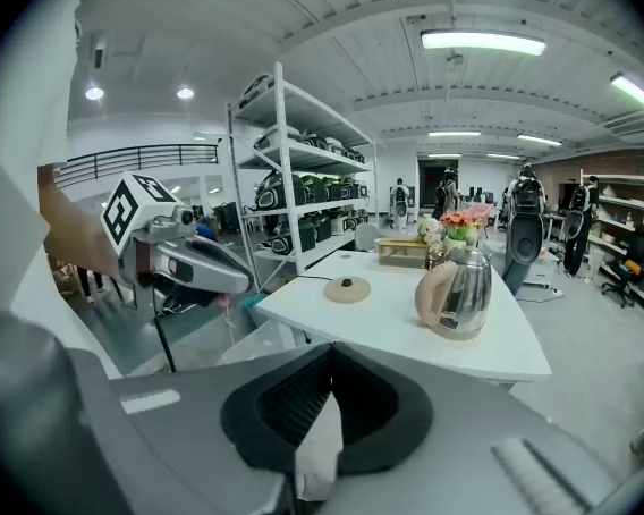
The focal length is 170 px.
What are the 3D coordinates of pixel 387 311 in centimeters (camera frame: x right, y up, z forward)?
(18.1, -15.1, 44.6)

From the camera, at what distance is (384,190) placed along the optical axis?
568.0cm

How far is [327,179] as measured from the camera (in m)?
1.70

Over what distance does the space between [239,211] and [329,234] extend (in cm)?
90.6

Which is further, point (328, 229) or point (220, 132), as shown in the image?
point (220, 132)

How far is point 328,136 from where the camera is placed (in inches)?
76.86

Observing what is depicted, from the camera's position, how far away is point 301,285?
2.151 ft

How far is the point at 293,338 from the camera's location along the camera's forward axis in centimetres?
62.4

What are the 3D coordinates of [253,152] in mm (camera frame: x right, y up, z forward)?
(-492, 743, 1076)

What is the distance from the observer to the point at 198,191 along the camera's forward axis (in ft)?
17.73

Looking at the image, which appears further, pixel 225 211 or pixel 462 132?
pixel 225 211

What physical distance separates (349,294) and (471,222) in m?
0.54

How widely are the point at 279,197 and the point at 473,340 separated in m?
1.23

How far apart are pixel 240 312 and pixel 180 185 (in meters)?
6.20

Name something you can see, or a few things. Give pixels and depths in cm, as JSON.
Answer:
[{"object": "kettle", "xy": [458, 293], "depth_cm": 29.1}]

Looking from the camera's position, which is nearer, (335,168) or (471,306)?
(471,306)

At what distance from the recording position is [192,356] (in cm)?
102.3

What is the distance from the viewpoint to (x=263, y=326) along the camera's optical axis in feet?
3.71
